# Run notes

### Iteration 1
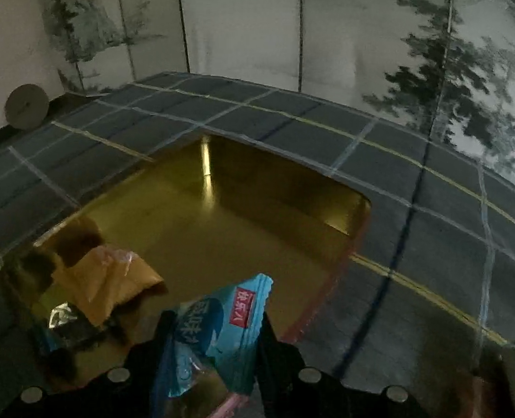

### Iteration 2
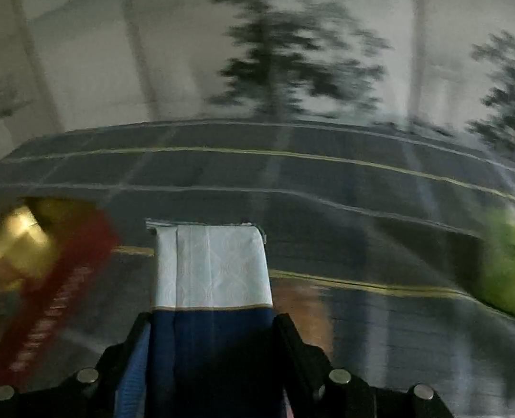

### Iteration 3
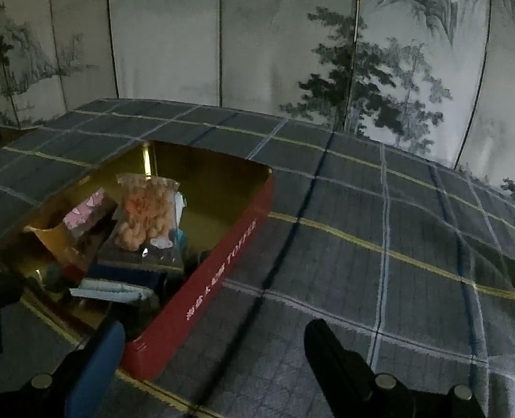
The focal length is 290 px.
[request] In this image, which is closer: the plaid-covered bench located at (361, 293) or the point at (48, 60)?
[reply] Weighing the plaid-covered bench located at (361, 293) against the point at (48, 60) for camera distance, the nearer is the plaid-covered bench located at (361, 293).
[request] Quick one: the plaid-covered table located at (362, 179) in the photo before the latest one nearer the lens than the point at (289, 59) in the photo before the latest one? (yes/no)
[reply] yes
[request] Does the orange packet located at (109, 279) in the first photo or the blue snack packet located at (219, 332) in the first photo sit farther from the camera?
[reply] Ranking the orange packet located at (109, 279) in the first photo and the blue snack packet located at (219, 332) in the first photo by depth, the farther comes out as the orange packet.
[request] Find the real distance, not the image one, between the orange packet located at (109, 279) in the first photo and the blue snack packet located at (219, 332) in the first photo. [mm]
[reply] As the crow flies, the orange packet located at (109, 279) in the first photo to the blue snack packet located at (219, 332) in the first photo is 113 mm.
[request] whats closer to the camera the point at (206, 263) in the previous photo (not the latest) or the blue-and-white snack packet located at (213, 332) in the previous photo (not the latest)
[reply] In the depth comparison of the point at (206, 263) in the previous photo (not the latest) and the blue-and-white snack packet located at (213, 332) in the previous photo (not the latest), the closer one is the blue-and-white snack packet located at (213, 332) in the previous photo (not the latest).
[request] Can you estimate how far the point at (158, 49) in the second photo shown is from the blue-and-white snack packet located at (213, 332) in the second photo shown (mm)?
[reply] As the crow flies, the blue-and-white snack packet located at (213, 332) in the second photo shown to the point at (158, 49) in the second photo shown is 1099 mm.
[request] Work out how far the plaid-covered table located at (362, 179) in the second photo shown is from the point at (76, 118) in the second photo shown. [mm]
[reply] The straight-line distance between the plaid-covered table located at (362, 179) in the second photo shown and the point at (76, 118) in the second photo shown is 1274 mm.
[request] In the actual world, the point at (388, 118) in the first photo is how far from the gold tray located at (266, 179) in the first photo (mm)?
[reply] The segment joining the point at (388, 118) in the first photo and the gold tray located at (266, 179) in the first photo has a length of 824 mm.
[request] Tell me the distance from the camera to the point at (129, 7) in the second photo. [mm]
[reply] The camera is separated from the point at (129, 7) in the second photo by 818 mm.
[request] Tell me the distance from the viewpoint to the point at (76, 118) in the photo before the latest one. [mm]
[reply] Looking through the camera, the point at (76, 118) in the photo before the latest one is about 1119 mm away.
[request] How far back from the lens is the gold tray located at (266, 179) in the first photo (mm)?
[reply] By my estimate, the gold tray located at (266, 179) in the first photo is 279 mm from the camera.
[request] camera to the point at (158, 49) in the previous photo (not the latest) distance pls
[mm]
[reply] The depth of the point at (158, 49) in the previous photo (not the latest) is 929 mm.
